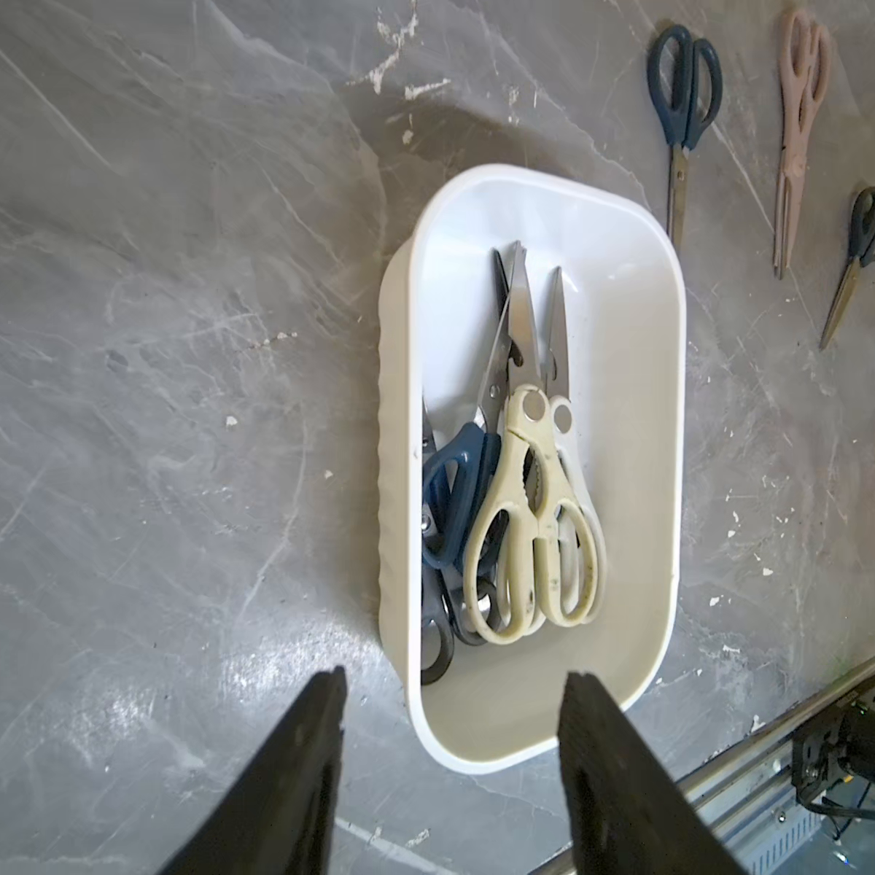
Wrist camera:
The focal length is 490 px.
1. Find the gripper displacement, left-right and up-down in the camera view, that aligns it with the navy-handled scissors seen at (683, 122).
right by 6.4 inches; up by 4.3 inches
2. How far does the navy-handled scissors seen at (683, 122) lie from the point of view of this shot?
13.2 inches
